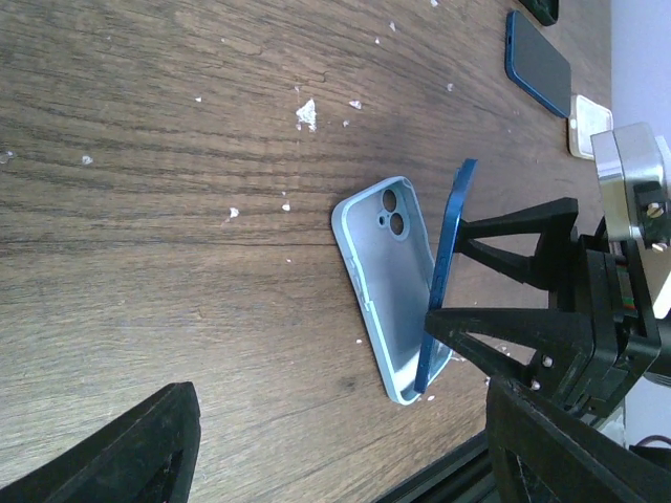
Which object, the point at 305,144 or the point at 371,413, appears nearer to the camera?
the point at 305,144

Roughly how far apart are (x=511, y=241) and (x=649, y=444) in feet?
1.754

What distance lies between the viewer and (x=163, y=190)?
18.8 centimetres

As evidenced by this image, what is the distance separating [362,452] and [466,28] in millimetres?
357

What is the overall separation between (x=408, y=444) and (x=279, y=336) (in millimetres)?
152

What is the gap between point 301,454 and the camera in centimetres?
24.1

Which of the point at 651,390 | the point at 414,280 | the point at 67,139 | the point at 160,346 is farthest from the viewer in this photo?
the point at 651,390

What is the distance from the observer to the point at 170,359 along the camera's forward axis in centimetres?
19.0

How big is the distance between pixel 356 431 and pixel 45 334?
191 millimetres

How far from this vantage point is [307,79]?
24.3 cm

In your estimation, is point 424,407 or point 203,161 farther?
point 424,407

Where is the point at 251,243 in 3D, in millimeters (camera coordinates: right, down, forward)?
(-47, -6, 218)

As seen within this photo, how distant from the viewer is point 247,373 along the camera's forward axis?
218 millimetres

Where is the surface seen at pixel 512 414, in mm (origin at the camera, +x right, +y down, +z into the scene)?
(34, 31, 80)

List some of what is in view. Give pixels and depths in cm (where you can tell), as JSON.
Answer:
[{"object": "blue phone", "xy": [445, 275]}, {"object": "light-blue phone case", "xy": [385, 275], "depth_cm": 28.5}]

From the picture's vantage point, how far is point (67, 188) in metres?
0.163

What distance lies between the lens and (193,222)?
19.7 centimetres

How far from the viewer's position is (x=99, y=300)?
0.559ft
